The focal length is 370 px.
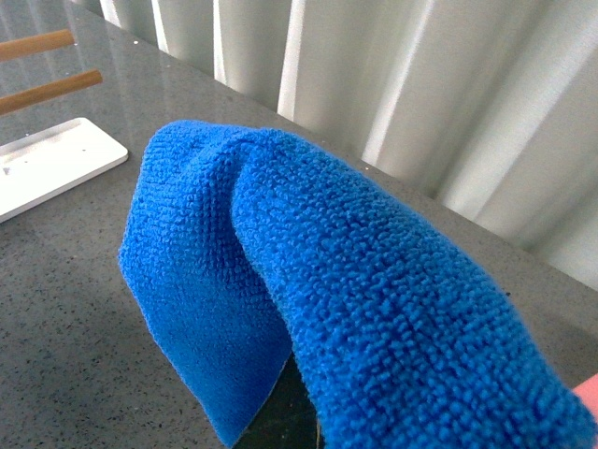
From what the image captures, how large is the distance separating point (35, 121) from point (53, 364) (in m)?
0.377

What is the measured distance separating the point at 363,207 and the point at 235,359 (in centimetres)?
6.3

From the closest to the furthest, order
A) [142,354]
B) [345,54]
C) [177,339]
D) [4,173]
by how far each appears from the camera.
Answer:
1. [177,339]
2. [142,354]
3. [4,173]
4. [345,54]

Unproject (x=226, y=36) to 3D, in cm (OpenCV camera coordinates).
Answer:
(-11.6, -30.6, 59.0)

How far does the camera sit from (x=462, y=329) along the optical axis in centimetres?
6.0

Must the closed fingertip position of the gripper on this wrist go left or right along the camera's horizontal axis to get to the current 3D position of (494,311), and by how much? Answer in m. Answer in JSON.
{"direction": "right", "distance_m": 0.025}

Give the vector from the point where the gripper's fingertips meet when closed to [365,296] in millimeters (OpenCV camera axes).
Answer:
(3, -11, -38)

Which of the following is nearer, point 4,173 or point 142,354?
point 142,354

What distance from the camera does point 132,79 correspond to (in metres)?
0.629

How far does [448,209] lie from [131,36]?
0.678 metres

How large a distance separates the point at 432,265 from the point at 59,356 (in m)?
0.357

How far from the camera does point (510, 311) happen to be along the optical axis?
0.065 m

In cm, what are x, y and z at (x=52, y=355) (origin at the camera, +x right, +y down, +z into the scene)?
(-21.3, 10.9, 31.8)

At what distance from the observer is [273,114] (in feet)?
2.017

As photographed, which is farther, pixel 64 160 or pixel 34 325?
pixel 64 160

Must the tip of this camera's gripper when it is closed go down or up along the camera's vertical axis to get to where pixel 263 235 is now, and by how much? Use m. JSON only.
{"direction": "up", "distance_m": 0.021}

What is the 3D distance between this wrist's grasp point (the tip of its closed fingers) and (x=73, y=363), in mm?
309

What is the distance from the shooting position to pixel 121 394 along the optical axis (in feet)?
0.999

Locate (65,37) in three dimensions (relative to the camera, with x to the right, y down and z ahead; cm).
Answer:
(-25.5, -20.8, 40.2)

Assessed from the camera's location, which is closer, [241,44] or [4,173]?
[4,173]

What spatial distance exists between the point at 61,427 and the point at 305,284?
32.0cm

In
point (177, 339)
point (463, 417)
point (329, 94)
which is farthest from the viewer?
point (329, 94)

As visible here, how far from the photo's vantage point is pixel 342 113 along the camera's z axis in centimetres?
58.1

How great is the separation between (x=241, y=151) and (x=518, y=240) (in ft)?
1.701

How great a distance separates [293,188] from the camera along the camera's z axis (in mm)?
73

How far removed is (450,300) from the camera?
2.46 inches

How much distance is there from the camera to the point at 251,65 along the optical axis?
0.615m
